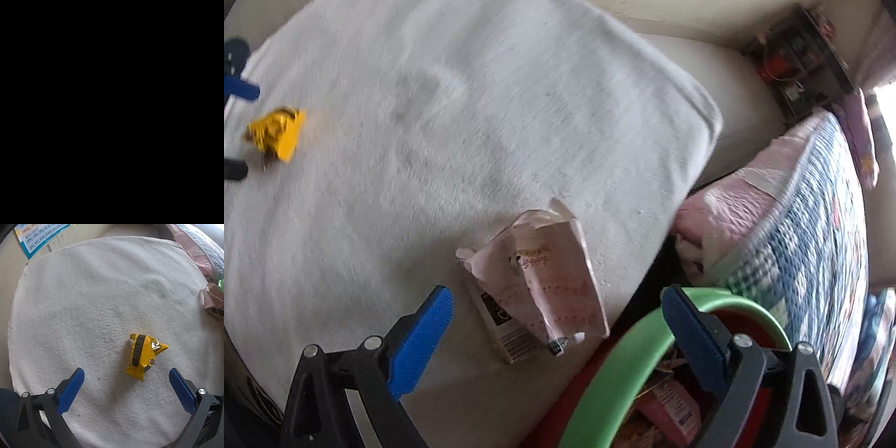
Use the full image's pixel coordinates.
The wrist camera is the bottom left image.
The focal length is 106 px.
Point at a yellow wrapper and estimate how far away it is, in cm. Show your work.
Position in the image: (144, 356)
Endpoints: (131, 376), (151, 336)
Size in pixels = √((151 - 131)² + (376 - 336)²) = 45 px
Physical size ≈ 5.0 cm
Distance = focal length × physical size / size in pixels = 106 × 5.0 / 45 = 11.8 cm
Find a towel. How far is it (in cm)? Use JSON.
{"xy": [92, 301], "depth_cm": 15.4}
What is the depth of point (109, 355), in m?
0.14
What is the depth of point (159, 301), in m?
0.17
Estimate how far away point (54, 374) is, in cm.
12.4
